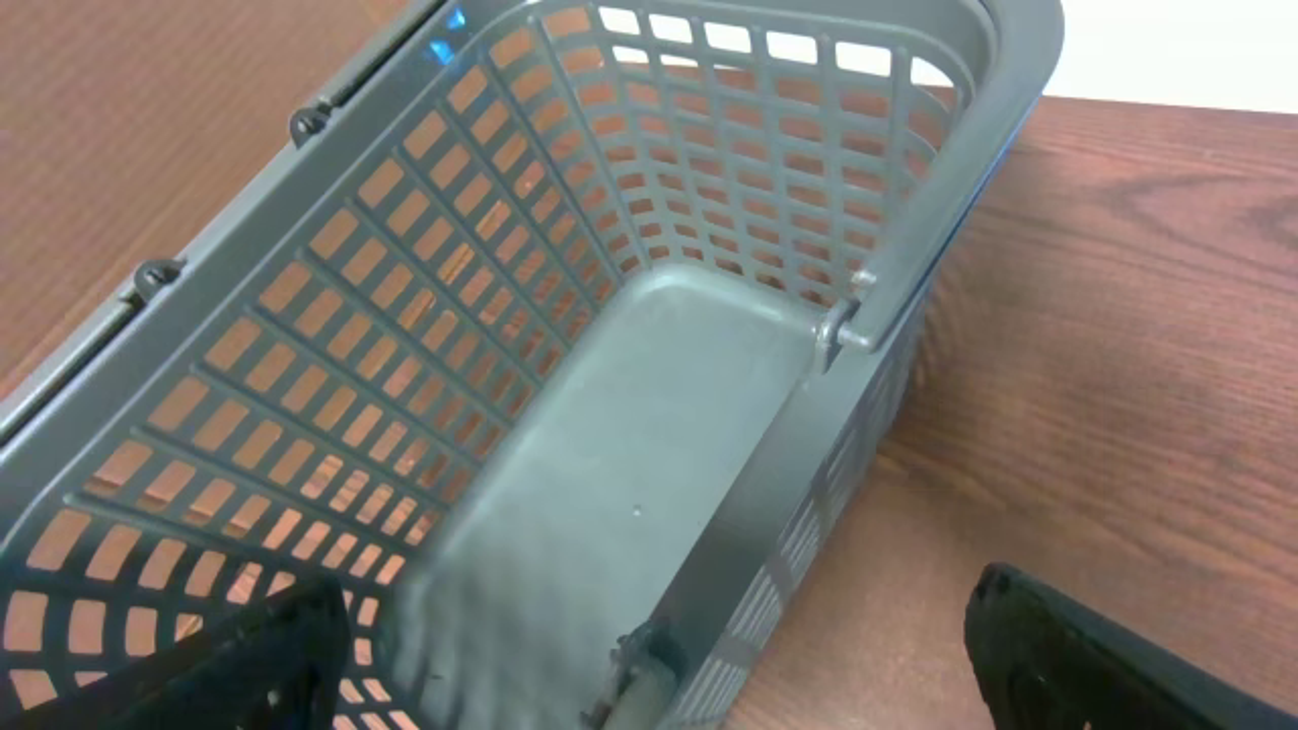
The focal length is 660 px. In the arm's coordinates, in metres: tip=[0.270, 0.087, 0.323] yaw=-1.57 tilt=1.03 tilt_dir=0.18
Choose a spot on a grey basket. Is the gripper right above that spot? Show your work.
Grey basket: pixel (497, 382)
Where the gripper would land: (727, 658)
Gap right in the image ≈ -0.193 m
Gap up in the image ≈ 0.212 m
Image right, in the arm's axes = (cos(yaw), sin(yaw)) = (cos(-1.57), sin(-1.57)) = (0.001, -1.000)
Image up, in the arm's axes = (-sin(yaw), cos(yaw)) = (1.000, 0.001)
Move = gap right * image right + gap up * image up = -0.193 * (0.001, -1.000) + 0.212 * (1.000, 0.001) = (0.212, 0.193) m
Goal = tip + move = (0.270, 0.087) + (0.212, 0.193) = (0.482, 0.280) m
Distance to move = sqrt(0.212^2 + 0.193^2) = 0.287 m
Lined up (within 0.02 m)? 0.287 >= 0.02, so no
